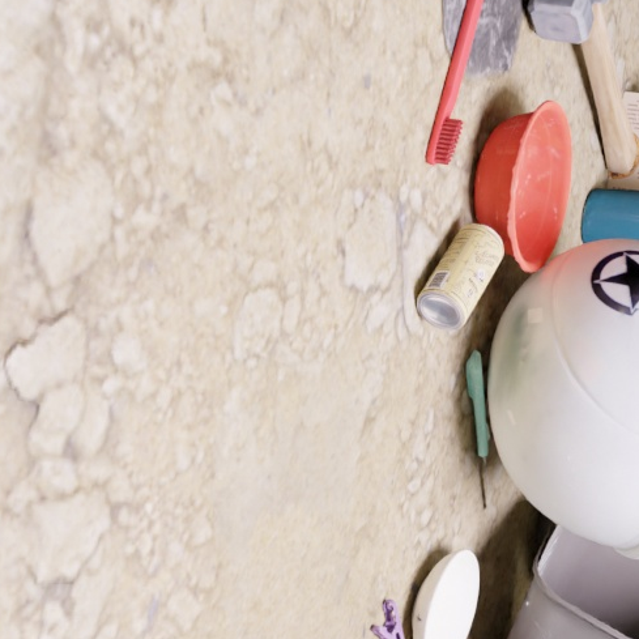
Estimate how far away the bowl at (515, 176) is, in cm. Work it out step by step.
Endpoints: (556, 102), (522, 271)
True size ≈ 13.3 cm
Size in the image = √((556 - 522)² + (271 - 102)²) = 172 px
Focal length ≈ 1200 px
Distance from the camera = focal length × true size / size in the image = 1200 × 13.3 / 172 = 92.8 cm
